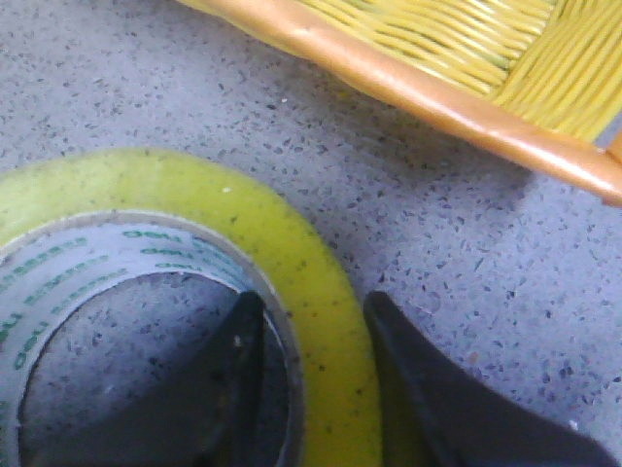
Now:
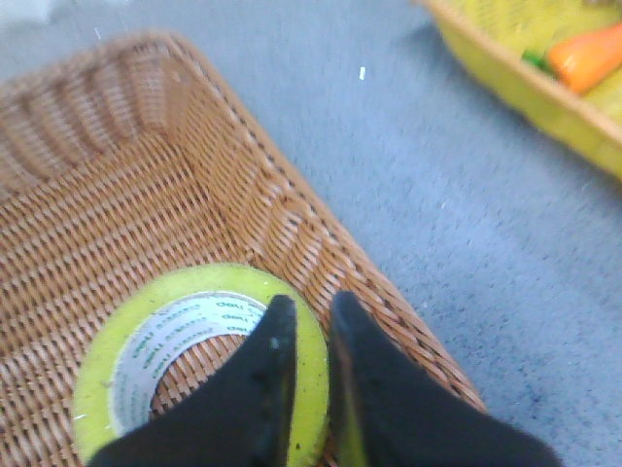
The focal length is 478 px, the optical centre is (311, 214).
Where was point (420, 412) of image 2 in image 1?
on the gripper
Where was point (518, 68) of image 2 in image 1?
out of view
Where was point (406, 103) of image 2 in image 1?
out of view
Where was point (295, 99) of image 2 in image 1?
out of view
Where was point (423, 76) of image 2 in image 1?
out of view
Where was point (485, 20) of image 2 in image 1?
out of view
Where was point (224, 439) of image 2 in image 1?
on the gripper
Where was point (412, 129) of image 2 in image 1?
out of view
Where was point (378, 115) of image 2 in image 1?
out of view
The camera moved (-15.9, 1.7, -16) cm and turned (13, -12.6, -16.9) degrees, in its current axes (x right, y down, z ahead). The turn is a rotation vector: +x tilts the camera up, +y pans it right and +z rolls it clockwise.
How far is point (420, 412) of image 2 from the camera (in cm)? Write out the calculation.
Same point in image 1: it moves with the camera, so can't triangulate
Depth ≈ 7.1 cm
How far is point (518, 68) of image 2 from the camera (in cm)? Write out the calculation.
Same point in image 1: out of view, so can't triangulate
Depth ≈ 31.1 cm
